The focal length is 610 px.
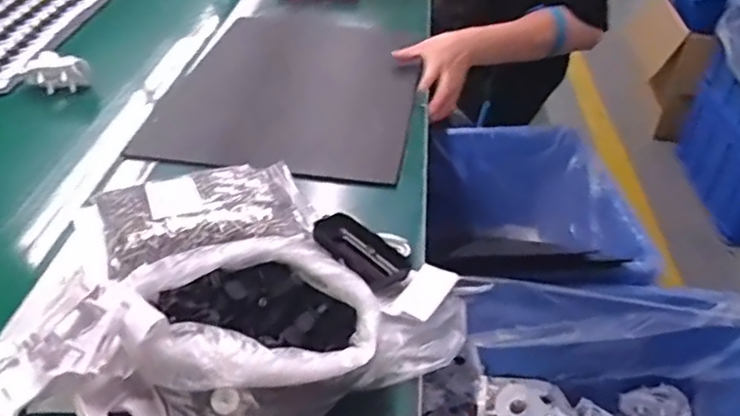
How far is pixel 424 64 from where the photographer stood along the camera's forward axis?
955mm

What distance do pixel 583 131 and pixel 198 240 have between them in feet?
6.501

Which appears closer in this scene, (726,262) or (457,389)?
(457,389)

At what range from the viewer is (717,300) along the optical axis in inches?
32.37

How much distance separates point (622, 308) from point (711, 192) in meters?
1.266

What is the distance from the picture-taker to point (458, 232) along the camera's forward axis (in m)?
1.304

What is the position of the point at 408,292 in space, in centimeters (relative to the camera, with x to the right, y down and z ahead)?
(3.6, 8.0, 57.8)

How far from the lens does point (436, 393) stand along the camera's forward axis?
88.7 centimetres

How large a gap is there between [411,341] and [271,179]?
0.932 feet

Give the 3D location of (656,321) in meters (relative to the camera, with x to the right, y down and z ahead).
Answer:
(0.389, 0.154, 0.823)

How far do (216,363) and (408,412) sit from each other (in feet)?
0.553

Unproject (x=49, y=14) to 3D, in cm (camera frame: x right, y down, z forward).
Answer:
(-58.6, -35.3, 110.8)

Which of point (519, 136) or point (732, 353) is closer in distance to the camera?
point (732, 353)

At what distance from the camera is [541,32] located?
0.992 m

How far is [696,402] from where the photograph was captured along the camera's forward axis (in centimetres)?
86.9

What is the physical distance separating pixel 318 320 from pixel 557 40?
2.283 ft

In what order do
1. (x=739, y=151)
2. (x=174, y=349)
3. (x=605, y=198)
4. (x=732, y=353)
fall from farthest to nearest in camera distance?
(x=739, y=151) → (x=605, y=198) → (x=732, y=353) → (x=174, y=349)

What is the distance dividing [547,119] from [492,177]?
3.710 ft

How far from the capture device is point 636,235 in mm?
948

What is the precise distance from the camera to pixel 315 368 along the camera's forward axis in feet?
1.493

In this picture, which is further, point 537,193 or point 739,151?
point 739,151

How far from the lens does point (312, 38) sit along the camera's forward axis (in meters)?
1.082

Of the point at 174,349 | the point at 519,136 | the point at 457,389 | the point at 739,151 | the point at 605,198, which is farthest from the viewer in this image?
the point at 739,151
